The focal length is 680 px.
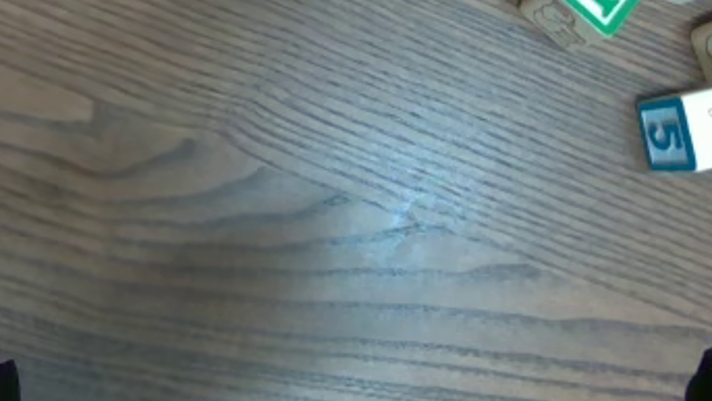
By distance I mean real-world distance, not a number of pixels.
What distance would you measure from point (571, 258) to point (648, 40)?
0.324 feet

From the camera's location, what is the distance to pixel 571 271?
283 mm

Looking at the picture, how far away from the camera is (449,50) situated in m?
0.272

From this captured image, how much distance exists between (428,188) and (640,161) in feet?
0.305

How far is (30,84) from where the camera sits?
0.243m

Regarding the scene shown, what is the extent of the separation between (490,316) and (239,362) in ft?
0.331

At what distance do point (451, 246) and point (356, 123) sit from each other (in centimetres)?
6.2

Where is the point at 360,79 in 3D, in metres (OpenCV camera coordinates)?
(0.001, -0.048, 0.265)

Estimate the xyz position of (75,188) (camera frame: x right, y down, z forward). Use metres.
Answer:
(-0.104, -0.005, 0.247)

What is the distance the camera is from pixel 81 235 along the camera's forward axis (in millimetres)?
248

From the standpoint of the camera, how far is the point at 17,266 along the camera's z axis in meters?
0.244

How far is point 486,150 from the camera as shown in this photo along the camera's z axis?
276 mm

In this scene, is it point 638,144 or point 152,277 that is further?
point 638,144

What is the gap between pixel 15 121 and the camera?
0.242m

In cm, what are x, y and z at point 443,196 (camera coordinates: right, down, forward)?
(3.4, -0.2, 27.3)

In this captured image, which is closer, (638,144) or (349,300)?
(349,300)

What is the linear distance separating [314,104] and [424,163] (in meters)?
0.050

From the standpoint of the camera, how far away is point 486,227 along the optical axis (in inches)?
10.88

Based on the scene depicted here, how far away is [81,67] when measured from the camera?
0.246m

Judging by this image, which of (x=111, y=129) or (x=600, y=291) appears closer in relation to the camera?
(x=111, y=129)

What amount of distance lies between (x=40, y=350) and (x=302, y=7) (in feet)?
0.531
